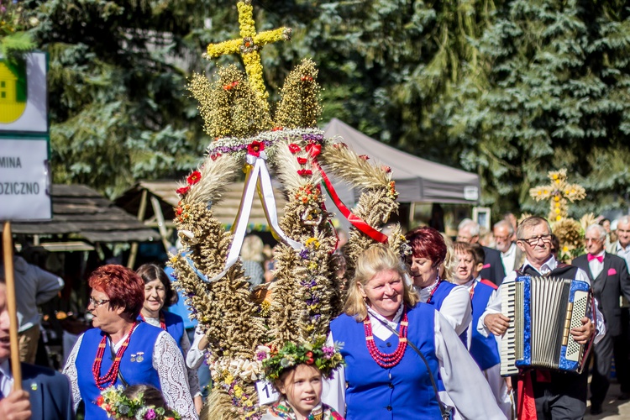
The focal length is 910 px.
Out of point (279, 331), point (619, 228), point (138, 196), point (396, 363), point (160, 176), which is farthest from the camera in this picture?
point (160, 176)

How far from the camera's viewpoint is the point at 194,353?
6.22 meters

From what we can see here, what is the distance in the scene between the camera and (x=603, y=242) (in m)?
10.9

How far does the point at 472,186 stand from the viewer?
14758 millimetres

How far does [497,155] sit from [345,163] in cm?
1479

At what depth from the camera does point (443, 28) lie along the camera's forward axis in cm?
2147

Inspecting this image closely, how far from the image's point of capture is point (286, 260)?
5992mm

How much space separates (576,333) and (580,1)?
1448 centimetres

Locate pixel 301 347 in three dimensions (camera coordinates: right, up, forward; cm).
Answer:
(-7, -65, 430)

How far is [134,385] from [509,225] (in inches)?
317

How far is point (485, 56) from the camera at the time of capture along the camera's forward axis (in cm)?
2045

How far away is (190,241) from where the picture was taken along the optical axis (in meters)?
6.00

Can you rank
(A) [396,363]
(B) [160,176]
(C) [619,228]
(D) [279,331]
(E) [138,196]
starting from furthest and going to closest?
(B) [160,176] > (E) [138,196] > (C) [619,228] > (D) [279,331] > (A) [396,363]

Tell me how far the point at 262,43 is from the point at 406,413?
307 cm

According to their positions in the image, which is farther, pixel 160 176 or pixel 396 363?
pixel 160 176

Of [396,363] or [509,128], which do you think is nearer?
[396,363]

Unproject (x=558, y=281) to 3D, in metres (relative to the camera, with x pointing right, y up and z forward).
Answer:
(1.79, -0.53, 6.70)

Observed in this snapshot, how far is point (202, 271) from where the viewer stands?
5988mm

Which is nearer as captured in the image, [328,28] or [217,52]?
[217,52]

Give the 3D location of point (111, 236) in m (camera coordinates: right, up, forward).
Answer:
(-2.76, -0.36, 12.36)

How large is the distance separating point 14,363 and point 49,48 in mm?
14949

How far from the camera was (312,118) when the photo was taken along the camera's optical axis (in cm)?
635

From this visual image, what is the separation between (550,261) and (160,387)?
3517 millimetres
